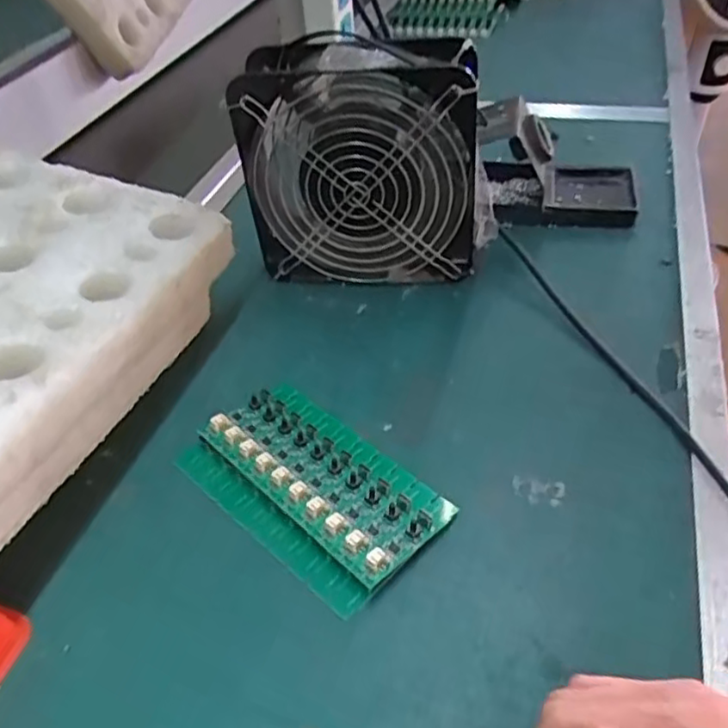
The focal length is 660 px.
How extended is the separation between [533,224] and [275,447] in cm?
27.1

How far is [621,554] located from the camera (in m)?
0.308

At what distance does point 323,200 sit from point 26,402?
0.227 m

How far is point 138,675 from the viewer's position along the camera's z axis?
0.936ft

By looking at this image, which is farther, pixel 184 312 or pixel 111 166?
pixel 111 166

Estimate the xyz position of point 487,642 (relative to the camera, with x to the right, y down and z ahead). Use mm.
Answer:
(53, 120, 284)

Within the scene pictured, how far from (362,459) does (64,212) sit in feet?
0.782

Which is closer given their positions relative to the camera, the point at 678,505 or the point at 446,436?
the point at 678,505

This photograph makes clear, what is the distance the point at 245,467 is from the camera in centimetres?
35.3

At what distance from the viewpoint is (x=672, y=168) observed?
0.555 meters

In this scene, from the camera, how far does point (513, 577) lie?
0.995 feet

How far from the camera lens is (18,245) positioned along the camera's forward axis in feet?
1.228

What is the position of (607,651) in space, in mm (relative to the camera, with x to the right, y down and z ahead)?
(102, 120, 276)

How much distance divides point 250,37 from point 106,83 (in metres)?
0.181

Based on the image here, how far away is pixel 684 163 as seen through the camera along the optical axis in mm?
544

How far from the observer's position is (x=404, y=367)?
0.408 metres

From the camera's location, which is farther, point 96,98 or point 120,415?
point 96,98

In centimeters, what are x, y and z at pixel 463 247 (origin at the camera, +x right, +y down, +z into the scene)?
(6.8, -7.9, 44.9)

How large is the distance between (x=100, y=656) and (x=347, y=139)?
30.8cm

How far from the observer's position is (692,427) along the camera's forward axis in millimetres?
352

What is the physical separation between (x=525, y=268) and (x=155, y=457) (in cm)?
26.9

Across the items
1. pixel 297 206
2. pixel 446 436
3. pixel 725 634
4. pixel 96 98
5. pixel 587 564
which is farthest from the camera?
pixel 96 98

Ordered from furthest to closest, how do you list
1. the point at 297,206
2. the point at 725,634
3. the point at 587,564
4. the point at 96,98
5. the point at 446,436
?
the point at 96,98 > the point at 297,206 > the point at 446,436 > the point at 587,564 > the point at 725,634
